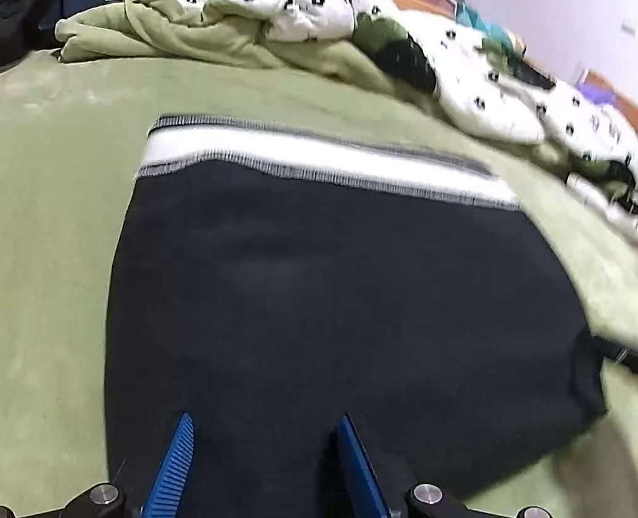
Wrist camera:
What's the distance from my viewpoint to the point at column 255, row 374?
approximately 14.7 centimeters

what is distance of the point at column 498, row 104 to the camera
approximately 70.6 centimeters

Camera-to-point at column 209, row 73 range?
approximately 57.8 centimeters

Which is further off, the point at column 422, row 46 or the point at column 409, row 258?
the point at column 422, row 46

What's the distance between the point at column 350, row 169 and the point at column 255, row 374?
approximately 17.0 centimeters

